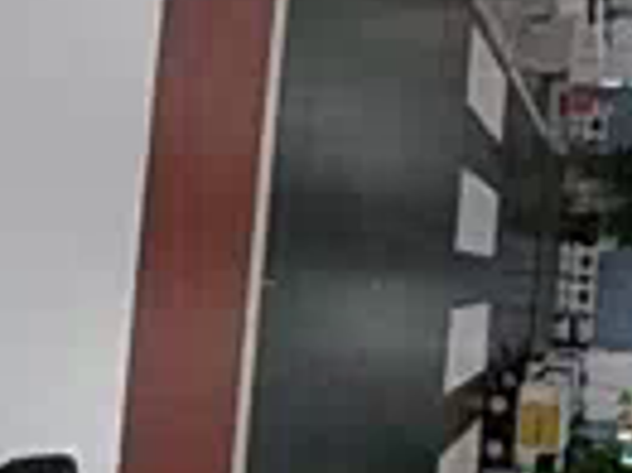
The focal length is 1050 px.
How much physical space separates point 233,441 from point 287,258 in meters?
0.632

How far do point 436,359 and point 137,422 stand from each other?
4062 millimetres

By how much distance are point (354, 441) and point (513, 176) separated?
5.037 m

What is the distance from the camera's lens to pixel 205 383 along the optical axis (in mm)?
2932

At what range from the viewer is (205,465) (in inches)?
117.32

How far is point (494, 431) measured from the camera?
9.294 m

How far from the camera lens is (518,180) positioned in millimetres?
9577

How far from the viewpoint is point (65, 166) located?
526 mm

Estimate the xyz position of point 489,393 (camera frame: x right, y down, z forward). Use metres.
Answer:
(1.551, 1.381, 9.203)

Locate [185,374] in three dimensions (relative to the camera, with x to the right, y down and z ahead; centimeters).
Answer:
(-32.1, 35.1, 280.9)

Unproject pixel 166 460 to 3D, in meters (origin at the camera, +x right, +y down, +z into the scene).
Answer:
(-0.359, 0.559, 2.746)

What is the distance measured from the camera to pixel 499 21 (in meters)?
7.547

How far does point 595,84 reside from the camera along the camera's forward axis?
1170.2 cm

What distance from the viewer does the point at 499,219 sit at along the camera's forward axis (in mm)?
8512

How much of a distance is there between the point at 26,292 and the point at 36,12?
12.6 centimetres

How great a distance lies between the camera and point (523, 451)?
9.079 m
